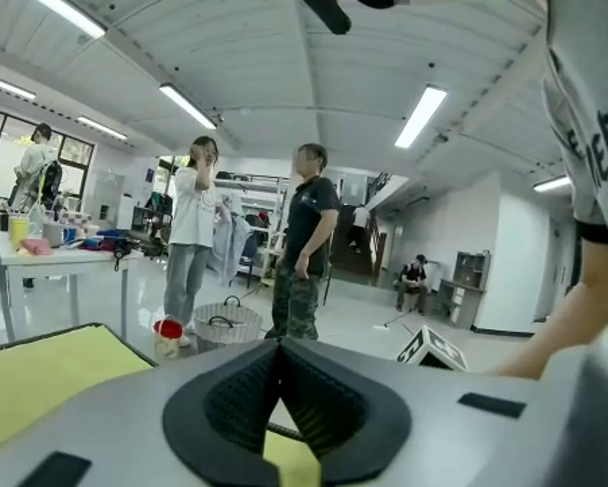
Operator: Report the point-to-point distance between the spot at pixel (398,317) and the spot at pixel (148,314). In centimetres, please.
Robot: Around 360 centimetres.
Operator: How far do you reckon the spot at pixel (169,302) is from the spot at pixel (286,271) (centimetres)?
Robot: About 88 centimetres, straight-line.
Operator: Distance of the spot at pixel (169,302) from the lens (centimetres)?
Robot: About 123 centimetres.
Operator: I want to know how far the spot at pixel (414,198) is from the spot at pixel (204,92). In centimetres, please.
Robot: Best guess: 531 centimetres.
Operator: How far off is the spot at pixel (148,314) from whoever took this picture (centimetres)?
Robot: Around 155 centimetres.
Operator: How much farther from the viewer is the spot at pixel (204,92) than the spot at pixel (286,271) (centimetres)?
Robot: Just about 98 centimetres.
